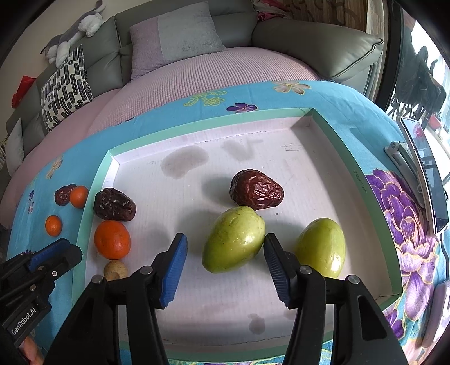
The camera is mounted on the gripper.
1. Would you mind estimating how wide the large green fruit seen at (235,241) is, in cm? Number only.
3.5
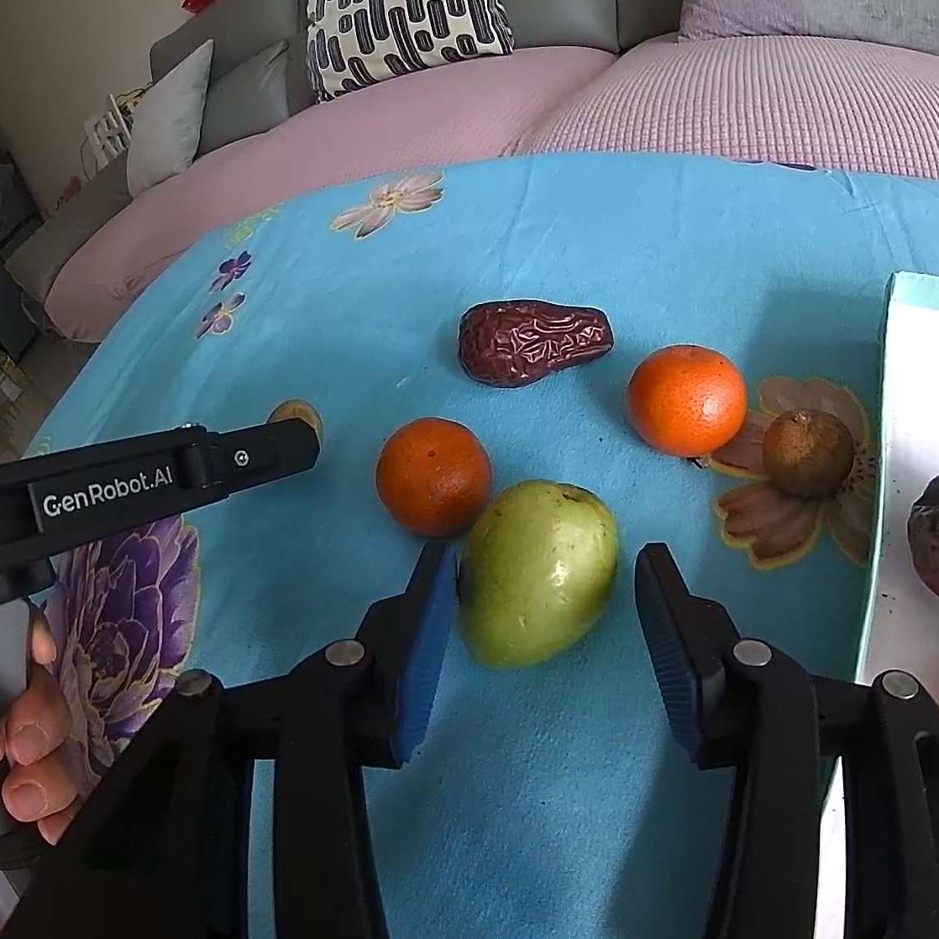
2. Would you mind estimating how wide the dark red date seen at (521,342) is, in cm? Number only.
2.9
